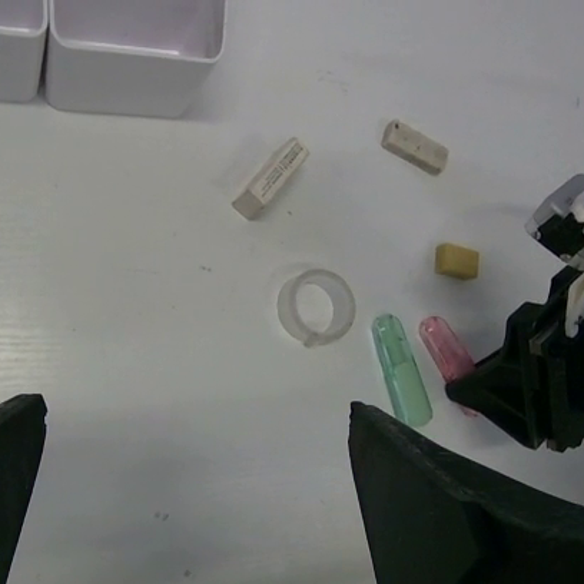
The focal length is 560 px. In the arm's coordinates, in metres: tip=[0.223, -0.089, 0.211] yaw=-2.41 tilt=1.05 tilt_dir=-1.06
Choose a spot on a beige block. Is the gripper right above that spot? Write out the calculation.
Beige block: pixel (457, 259)
Spot straight below the gripper: (87, 415)
Gap right in the image: about 0.273 m
Gap up in the image: about 0.123 m
Image right, in the arm's axes = (cos(yaw), sin(yaw)) = (cos(-2.41), sin(-2.41)) = (-0.744, -0.668)
Image up, in the arm's axes = (-sin(yaw), cos(yaw)) = (0.668, -0.744)
Move = gap right * image right + gap up * image up = 0.273 * (-0.744, -0.668) + 0.123 * (0.668, -0.744) = (-0.121, -0.274) m
Target = tip + move = (0.223, -0.089) + (-0.121, -0.274) = (0.102, -0.363) m
Length of the move = sqrt((-0.121)^2 + (-0.274)^2) = 0.300 m
Lined up (within 0.02 m)? 0.300 >= 0.02, so no
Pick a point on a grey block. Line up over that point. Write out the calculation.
Grey block: pixel (272, 178)
Spot straight below the gripper: (87, 415)
Gap right in the image: about 0.107 m
Gap up in the image: about 0.154 m
Image right, in the arm's axes = (cos(yaw), sin(yaw)) = (cos(-2.41), sin(-2.41)) = (-0.744, -0.668)
Image up, in the arm's axes = (-sin(yaw), cos(yaw)) = (0.668, -0.744)
Move = gap right * image right + gap up * image up = 0.107 * (-0.744, -0.668) + 0.154 * (0.668, -0.744) = (0.023, -0.186) m
Target = tip + move = (0.223, -0.089) + (0.023, -0.186) = (0.246, -0.275) m
Length of the move = sqrt(0.023^2 + (-0.186)^2) = 0.187 m
Lined up already (within 0.02 m)? 0.187 >= 0.02, so no
